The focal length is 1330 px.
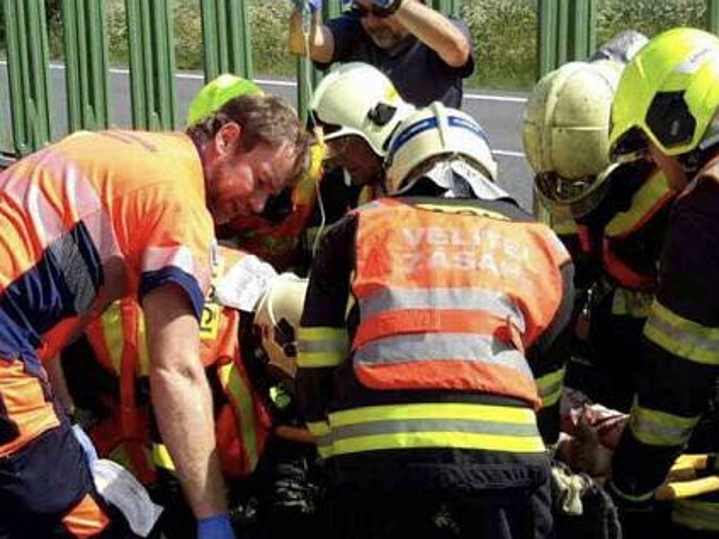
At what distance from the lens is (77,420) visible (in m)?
4.89

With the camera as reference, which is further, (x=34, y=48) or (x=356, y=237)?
(x=34, y=48)

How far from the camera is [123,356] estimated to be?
4054 mm

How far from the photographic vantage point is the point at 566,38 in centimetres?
525

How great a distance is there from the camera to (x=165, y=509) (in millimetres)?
4027

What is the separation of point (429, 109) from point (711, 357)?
93 cm

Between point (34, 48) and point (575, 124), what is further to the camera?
point (34, 48)

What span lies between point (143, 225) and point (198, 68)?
1901 cm

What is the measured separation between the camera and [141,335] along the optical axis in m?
4.01

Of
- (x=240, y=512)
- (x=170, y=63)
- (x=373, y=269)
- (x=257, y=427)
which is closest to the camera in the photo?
(x=373, y=269)

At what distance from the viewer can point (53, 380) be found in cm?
395

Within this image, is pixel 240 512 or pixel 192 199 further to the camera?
pixel 240 512

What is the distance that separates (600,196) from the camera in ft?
13.5

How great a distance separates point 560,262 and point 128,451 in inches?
68.9

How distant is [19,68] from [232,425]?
457 cm

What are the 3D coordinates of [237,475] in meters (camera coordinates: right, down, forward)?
(-0.37, 0.63, 4.05)

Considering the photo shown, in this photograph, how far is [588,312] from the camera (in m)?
4.47

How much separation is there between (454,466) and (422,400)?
160 mm

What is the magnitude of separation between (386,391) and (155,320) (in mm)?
581

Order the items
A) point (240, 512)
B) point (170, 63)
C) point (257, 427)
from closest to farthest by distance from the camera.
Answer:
point (257, 427) → point (240, 512) → point (170, 63)

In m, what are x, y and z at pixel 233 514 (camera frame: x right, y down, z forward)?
(-0.47, 0.92, 4.94)

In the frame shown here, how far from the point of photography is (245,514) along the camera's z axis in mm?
4925

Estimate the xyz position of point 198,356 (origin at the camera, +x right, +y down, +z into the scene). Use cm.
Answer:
(-38, 20, 313)
